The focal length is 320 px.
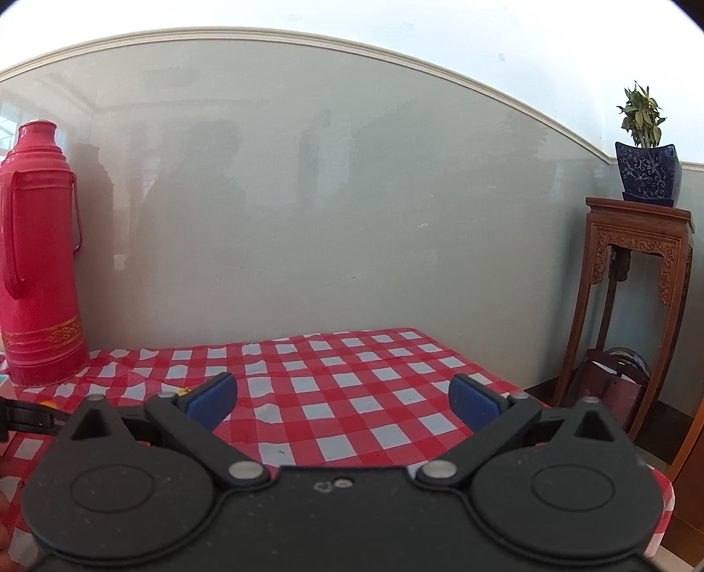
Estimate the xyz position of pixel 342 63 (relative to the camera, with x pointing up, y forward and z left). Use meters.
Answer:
(0.425, 0.483, 0.004)

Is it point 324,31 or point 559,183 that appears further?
point 559,183

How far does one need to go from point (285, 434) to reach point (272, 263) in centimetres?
30.5

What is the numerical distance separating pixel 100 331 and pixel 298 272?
363mm

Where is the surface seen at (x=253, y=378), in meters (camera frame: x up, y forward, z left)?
(-0.100, 0.392, 0.114)

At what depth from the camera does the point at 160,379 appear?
368 mm

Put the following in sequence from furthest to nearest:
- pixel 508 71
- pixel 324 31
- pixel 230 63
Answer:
pixel 508 71
pixel 324 31
pixel 230 63

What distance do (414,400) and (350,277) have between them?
0.277 meters

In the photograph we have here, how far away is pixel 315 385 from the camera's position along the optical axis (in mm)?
396

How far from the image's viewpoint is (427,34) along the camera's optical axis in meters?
0.538

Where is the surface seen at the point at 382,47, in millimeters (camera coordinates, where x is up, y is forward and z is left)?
(488, 498, -74)

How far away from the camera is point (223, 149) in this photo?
45.7 centimetres

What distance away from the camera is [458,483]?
5.3 cm

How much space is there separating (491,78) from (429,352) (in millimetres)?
678

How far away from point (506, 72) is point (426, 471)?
0.940 metres

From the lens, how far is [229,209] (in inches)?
19.06

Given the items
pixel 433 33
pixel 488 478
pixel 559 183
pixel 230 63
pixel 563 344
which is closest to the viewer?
pixel 488 478

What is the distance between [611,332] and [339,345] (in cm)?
103.1

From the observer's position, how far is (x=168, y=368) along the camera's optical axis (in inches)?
15.72

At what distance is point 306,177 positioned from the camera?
1.692 ft

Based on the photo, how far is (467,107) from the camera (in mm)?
590

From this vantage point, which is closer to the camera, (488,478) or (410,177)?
(488,478)

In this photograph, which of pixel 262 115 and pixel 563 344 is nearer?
pixel 262 115
